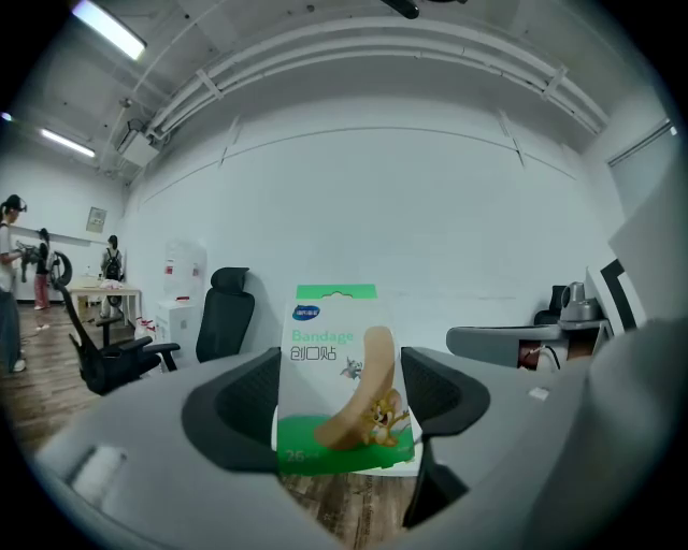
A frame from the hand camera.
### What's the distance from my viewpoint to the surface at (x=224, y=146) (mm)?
Roughly 1161 mm from the viewpoint.

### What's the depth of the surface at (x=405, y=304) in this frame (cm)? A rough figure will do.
78 cm.

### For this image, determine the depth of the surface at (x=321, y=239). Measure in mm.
It's roughly 892 mm from the lens.

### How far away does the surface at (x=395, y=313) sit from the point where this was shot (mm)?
About 792 mm.

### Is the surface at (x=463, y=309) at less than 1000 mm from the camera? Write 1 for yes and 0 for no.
1

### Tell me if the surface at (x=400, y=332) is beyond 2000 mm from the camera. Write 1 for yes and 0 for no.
0

